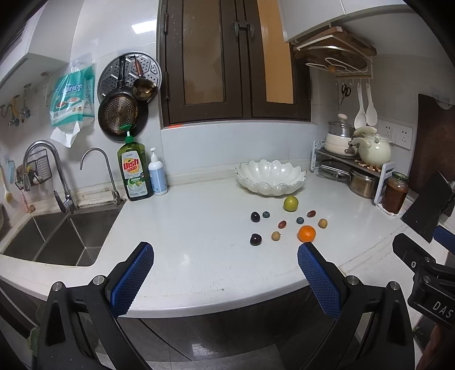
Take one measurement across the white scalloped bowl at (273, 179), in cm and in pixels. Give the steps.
Real size ≈ 26.9 cm
Opposite edges: (237, 175), (304, 180)
Size in pixels = √((304 - 237)² + (180 - 175)²) = 67 px
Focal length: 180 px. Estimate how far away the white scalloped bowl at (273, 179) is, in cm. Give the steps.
Depth = focal length · real size / size in pixels = 180 · 26.9 / 67 = 72.3 cm
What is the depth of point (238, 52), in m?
0.625
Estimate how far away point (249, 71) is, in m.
0.677
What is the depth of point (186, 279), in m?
0.319
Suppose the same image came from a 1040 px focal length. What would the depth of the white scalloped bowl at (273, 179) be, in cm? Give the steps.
Depth = focal length · real size / size in pixels = 1040 · 26.9 / 67 = 417.6 cm
